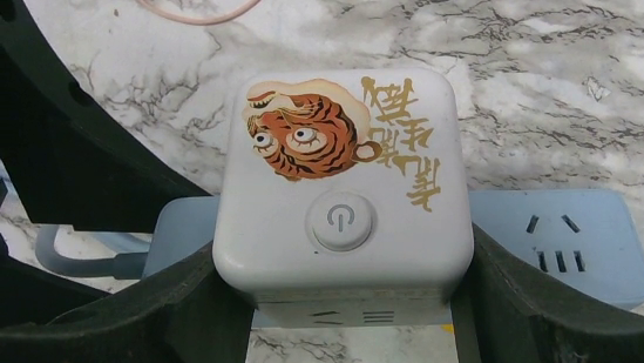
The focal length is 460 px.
Q: The white cube plug stays where it is. Does the blue-grey socket strip need to be moved left or right to reach it?
A. left B. right
A: A
Q: The white cube plug is fixed. To meet it, should the blue-grey socket strip go farther from the camera or closer to the camera? Select one of those two.
A. farther B. closer
A: B
Q: Does the white cube plug have a width above 10 cm?
A. No B. Yes
A: A
